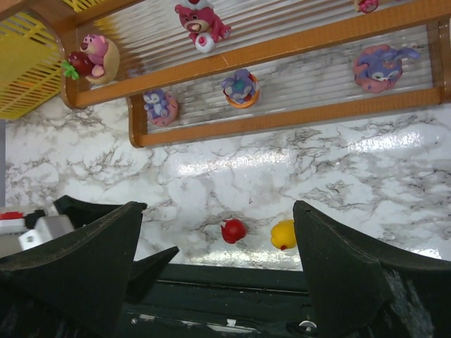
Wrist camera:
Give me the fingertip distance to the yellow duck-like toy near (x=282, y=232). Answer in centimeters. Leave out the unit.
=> 25.4
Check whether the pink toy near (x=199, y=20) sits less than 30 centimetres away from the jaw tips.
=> Yes
